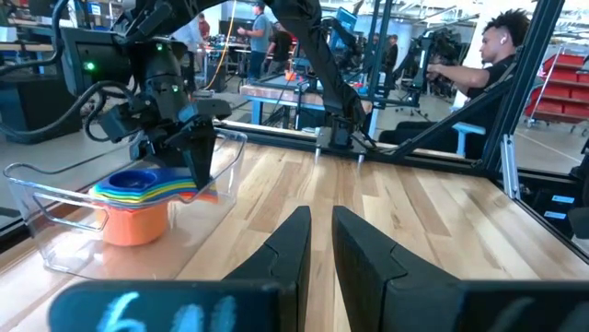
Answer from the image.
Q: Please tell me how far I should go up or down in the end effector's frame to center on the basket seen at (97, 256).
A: You'd move 15 cm down.
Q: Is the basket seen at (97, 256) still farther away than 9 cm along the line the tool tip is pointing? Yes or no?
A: Yes
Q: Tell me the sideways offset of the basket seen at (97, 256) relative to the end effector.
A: About 24 cm to the left.
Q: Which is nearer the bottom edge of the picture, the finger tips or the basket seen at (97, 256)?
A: The basket seen at (97, 256) is closer to the bottom edge than the finger tips.
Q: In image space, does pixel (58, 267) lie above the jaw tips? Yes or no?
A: No.
